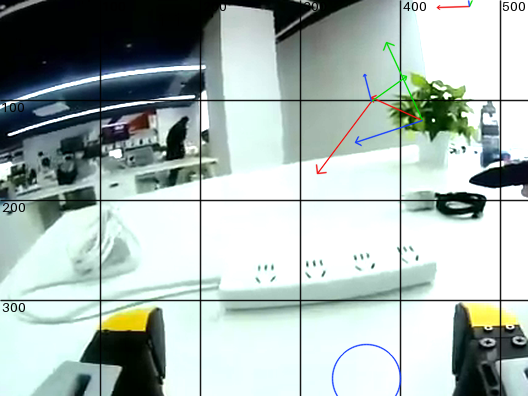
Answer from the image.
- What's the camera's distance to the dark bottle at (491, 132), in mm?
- 613 mm
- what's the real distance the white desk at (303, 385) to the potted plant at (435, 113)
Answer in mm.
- 972 mm
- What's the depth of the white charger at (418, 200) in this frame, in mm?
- 389 mm
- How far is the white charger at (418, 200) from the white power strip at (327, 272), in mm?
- 276 mm
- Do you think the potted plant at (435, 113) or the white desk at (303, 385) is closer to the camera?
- the white desk
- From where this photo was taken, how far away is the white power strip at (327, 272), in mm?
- 218 mm
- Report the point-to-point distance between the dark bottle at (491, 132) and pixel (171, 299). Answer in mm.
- 989 mm
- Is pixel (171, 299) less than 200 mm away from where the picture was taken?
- no
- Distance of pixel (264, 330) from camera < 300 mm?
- yes
